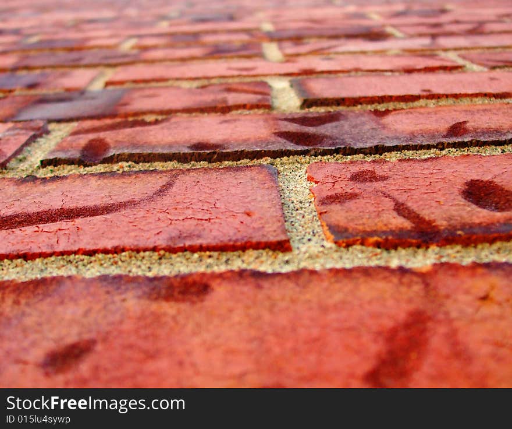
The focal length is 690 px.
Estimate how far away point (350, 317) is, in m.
0.224
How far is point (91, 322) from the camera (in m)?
0.228
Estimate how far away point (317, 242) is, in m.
0.244
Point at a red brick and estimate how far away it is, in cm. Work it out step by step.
Position in the image: (281, 67)
Edge pixels: (107, 81), (456, 64)
Apparent size = √((456 - 107)² + (81 - 64)²) = 349 px
Real size ≈ 19.5 cm
Depth = focal length × real size / apparent size = 690 × 19.5 / 349 = 38.6 cm
